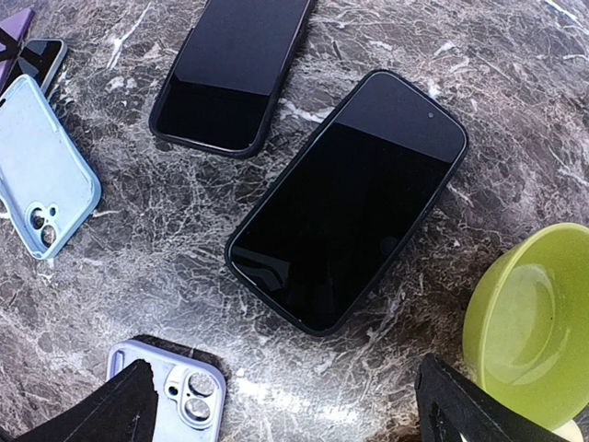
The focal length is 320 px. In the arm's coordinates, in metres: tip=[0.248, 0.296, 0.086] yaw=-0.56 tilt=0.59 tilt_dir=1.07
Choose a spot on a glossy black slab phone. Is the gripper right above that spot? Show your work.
Glossy black slab phone: at (347, 198)
Spot straight below the gripper: (293, 334)
Gap right in the picture ≈ 0.029 m
Gap up in the picture ≈ 0.074 m
Picture right, in the arm's axes = (cos(yaw), sin(yaw)) = (cos(-0.56), sin(-0.56)) = (0.847, -0.531)
Picture up, in the arm's axes = (-sin(yaw), cos(yaw)) = (0.531, 0.847)
Move = gap right · picture right + gap up · picture up = 0.029 · (0.847, -0.531) + 0.074 · (0.531, 0.847) = (0.064, 0.047) m
New position = tip + move = (0.248, 0.296) + (0.064, 0.047) = (0.312, 0.343) m
Length of the move = √(0.064² + 0.047²) = 0.079 m
Lined up (within 0.02 m)? 0.079 ≥ 0.02, so no
